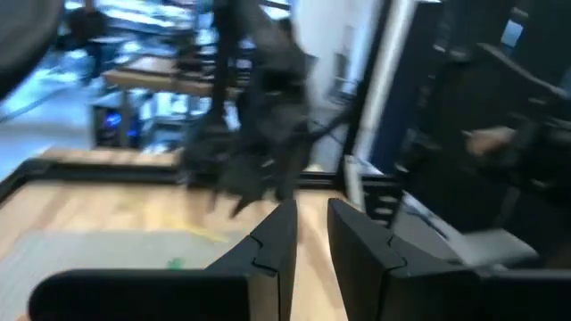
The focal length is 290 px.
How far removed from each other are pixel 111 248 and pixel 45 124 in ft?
10.12

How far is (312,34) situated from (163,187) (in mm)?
4303

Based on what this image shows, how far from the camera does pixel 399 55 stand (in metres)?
3.01

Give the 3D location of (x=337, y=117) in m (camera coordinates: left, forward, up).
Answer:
(-0.129, 0.739, 0.118)

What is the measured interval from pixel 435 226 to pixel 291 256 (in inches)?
107.93

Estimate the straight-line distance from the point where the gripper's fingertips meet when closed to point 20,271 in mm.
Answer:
497

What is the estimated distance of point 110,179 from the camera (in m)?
0.63

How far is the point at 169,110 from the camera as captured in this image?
10.101ft

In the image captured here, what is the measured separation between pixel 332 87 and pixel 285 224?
15.443 feet

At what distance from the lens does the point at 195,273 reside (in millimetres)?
35

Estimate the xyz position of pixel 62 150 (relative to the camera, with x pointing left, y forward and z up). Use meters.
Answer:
(0.554, 0.703, 0.033)

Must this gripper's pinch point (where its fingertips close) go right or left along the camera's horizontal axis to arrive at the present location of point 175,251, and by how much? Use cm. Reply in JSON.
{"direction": "left", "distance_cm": 20.0}

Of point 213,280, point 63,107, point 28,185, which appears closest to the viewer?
point 213,280

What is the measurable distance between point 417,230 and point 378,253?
257.2cm

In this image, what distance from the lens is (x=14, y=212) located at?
1.647 feet

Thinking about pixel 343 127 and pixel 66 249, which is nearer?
pixel 66 249

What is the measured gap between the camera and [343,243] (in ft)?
0.28

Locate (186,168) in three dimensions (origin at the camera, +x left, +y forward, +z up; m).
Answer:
(0.236, 0.679, -0.011)

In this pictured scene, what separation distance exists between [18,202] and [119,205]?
0.548 ft

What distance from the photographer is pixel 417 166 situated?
0.91 m

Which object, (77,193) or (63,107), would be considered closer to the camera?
(77,193)

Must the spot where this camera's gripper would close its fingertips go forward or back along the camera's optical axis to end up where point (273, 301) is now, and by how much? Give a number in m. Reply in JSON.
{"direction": "back", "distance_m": 0.058}

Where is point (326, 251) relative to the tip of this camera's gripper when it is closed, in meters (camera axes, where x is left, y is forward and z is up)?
(-0.065, 0.453, -0.151)

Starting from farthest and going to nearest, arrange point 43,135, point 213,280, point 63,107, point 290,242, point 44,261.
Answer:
point 63,107 > point 43,135 > point 44,261 > point 290,242 > point 213,280

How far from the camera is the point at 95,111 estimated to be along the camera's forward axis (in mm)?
2241

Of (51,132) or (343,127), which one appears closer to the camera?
(343,127)

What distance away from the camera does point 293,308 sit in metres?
0.43
